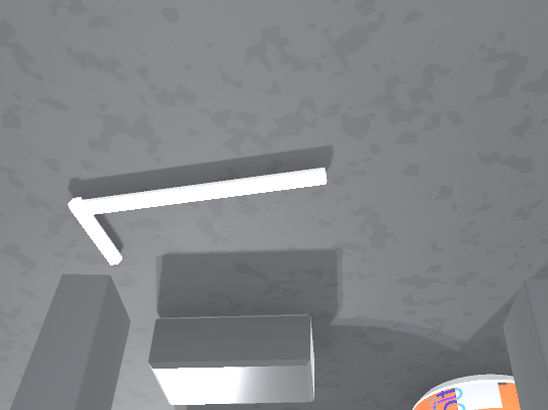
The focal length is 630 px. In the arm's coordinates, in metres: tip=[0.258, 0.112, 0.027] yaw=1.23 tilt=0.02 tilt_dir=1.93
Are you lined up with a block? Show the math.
Block: pixel (234, 359)
Going straight down, the gripper lands at: (315, 182)
Offset right in the image ~ -0.024 m
Offset up in the image ~ -0.063 m
Image right, in the arm's axes = (cos(yaw), sin(yaw)) = (cos(1.23), sin(1.23)) = (0.334, 0.942)
Image up, in the arm's axes = (-sin(yaw), cos(yaw)) = (-0.942, 0.334)
Move = offset right * image right + offset up * image up = -0.024 * (0.334, 0.942) + (-0.063) * (-0.942, 0.334) = (0.051, -0.044) m
Target = tip + move = (0.258, 0.112) + (0.051, -0.044) = (0.309, 0.068) m
Length of the move = sqrt(0.051**2 + (-0.044)**2) = 0.067 m
Lined up (within 0.02 m)? 0.067 >= 0.02, so no
